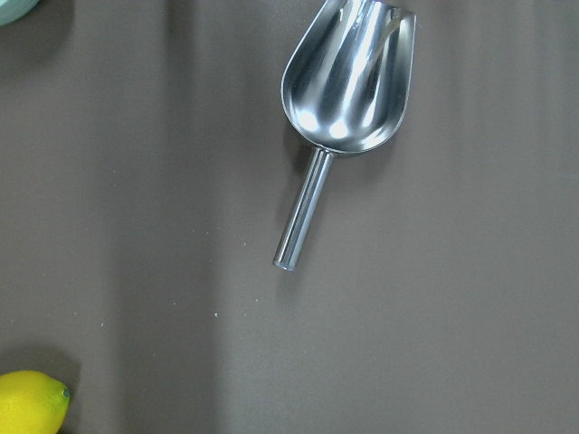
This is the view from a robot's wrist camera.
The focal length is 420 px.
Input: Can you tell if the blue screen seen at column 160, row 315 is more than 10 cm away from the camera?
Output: not visible
Input: Locate the metal scoop and estimate the distance from the camera (cm).
Output: column 349, row 77, 34.3 cm
Input: Where along the depth axis is pixel column 532, row 114, counting from the camera? I need it in cm.
Output: around 37.0 cm
